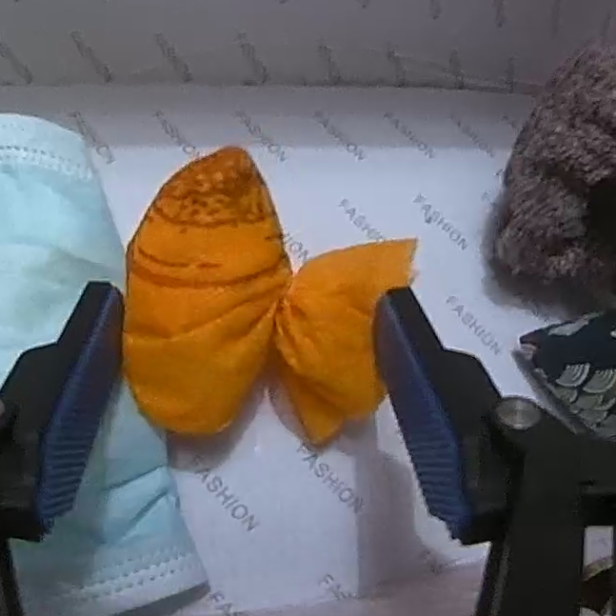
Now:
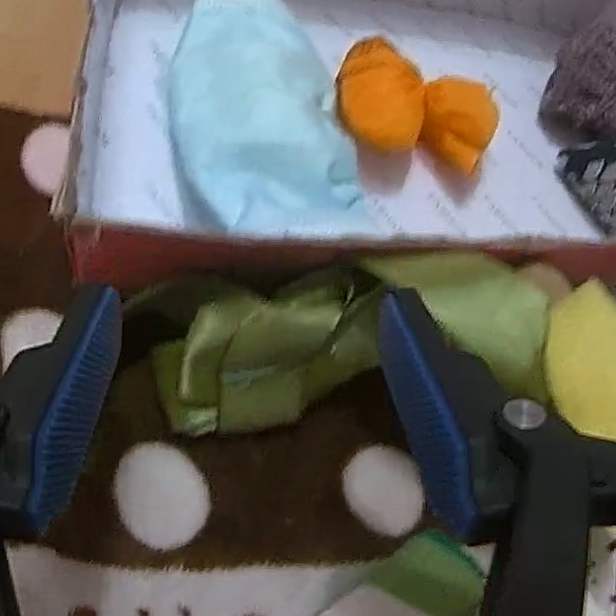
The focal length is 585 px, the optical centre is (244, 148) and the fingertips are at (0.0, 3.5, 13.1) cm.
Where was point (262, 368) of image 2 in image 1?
out of view
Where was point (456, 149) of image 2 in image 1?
[319, 419]
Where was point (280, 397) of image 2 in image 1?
out of view
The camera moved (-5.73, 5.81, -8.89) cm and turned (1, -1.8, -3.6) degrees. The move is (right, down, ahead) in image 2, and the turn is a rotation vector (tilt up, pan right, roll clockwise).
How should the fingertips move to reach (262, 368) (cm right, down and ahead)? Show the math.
Match in image 1: out of view, so can't triangulate
Estimated depth ≈ 14.5 cm
Right of the camera ≈ 0.5 cm
Down from the camera ≈ 5.8 cm
From the fingertips = (right, down, depth) − fingertips = (0.5, 5.8, 14.5) − (0.0, 3.5, 13.1) = (0.5, 2.3, 1.4) cm
Would the fingertips close on that exact spot? no
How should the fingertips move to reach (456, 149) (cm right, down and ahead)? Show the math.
Match in image 1: (319, 419)
Lens distortion: large, but it mostly cancels out here
With the camera's turn undone = (319, 419) rotated by (-1, 1.8, 3.6) degrees = (321, 437)
Shift in y = 437 − 149 = 288 px
Pixels from centre = 437 − 148 = 289 px
Depth = (focal length × move down − pixels from centre × move ahead) / shift = (585 × 5.81 − 289 × (-8.89)) / 288 = (3398.85 − (-2569.21)) / 288 = 5968.06 / 288 = 20.7 cm
Right of the camera ≈ 7.9 cm
Down from the camera ≈ 0.0 cm
From the fingertips = (right, down, depth) − fingertips = (7.9, 0.0, 20.7) − (0.0, 3.5, 13.1) = (7.9, -3.5, 7.6) cm
Would the fingertips close on that exact spot? no
